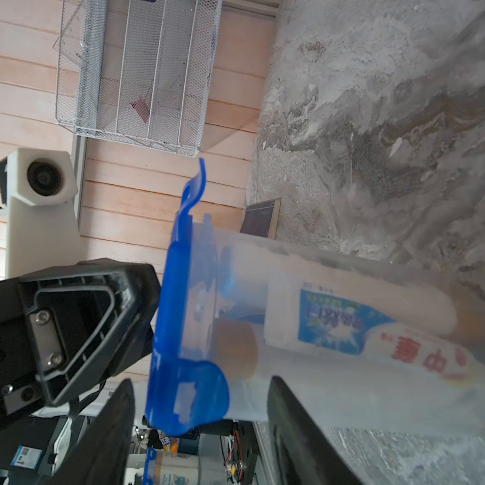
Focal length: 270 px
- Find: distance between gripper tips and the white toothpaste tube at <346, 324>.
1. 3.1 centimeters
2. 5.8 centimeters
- 2
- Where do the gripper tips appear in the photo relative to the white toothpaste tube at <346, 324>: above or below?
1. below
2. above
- 1
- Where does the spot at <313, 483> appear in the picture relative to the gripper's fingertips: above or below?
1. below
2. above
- 1
